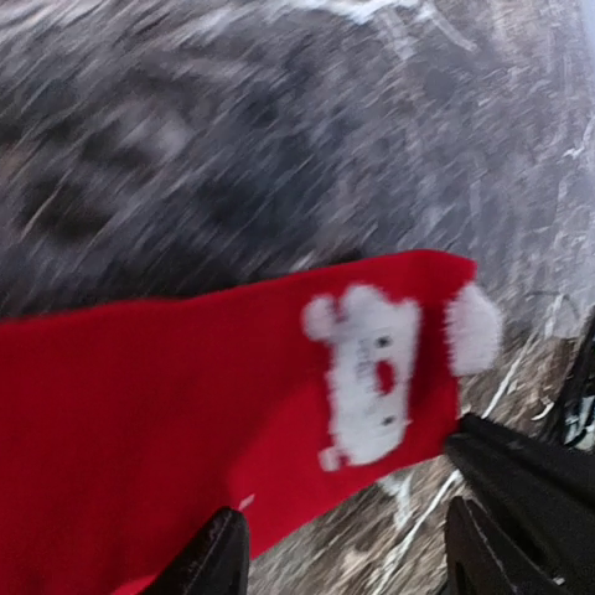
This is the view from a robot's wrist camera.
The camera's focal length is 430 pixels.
[request] Suppose the frame were flipped horizontally; would the red sock at x=109, y=424 then be leftward of the small white tuft at x=474, y=319?
[reply] no
[request] Seen from the wrist camera, if a straight sideways move brings the gripper against the small white tuft at x=474, y=319, which side of the small white tuft at x=474, y=319, right or left, stays untouched?
[reply] right
[request] If the two objects were actually the same size, which would look bigger in the image, the small white tuft at x=474, y=319 or the red sock at x=109, y=424?
[reply] the red sock
[request] Suppose you stand behind the camera facing the same way. Which shoulder, right or left, is the red sock at x=109, y=424 closer to?
[reply] left
[request] By the rule that equal-sized things look smaller with distance, which of two equal-sized objects at these positions would seem smallest, the small white tuft at x=474, y=319 or the red sock at x=109, y=424?
[reply] the small white tuft
